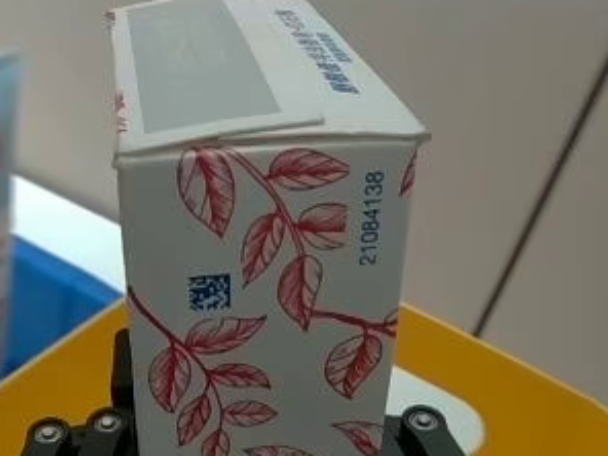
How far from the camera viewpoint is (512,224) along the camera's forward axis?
0.45 metres

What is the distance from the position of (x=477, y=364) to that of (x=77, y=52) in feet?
1.14

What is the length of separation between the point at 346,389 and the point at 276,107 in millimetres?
41

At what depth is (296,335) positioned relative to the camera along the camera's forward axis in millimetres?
108

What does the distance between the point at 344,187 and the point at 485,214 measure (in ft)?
1.21

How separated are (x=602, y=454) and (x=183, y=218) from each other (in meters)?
0.22

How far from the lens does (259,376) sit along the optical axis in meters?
0.11

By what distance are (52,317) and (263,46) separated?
0.28 meters

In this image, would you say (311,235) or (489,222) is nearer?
(311,235)

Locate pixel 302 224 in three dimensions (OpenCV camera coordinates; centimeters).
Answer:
(0.0, 0.0, 9.9)

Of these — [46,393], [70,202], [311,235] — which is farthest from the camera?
[70,202]

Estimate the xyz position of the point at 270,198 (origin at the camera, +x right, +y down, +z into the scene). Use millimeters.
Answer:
(-4, -3, 96)

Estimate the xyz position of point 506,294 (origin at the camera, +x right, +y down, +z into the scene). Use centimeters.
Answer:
(11.3, 3.8, 47.3)

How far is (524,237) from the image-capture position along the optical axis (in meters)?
0.45

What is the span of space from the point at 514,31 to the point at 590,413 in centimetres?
20.7

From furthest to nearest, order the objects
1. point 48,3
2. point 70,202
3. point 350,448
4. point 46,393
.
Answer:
1. point 70,202
2. point 48,3
3. point 46,393
4. point 350,448

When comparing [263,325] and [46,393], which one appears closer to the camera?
[263,325]

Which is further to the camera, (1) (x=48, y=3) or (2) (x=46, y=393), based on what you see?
(1) (x=48, y=3)

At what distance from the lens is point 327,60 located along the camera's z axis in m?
0.12

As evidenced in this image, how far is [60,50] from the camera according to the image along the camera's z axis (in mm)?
519

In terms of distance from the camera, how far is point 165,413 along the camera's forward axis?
0.363 feet

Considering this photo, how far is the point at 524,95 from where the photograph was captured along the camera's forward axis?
422 mm

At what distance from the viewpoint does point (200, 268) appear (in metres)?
0.10
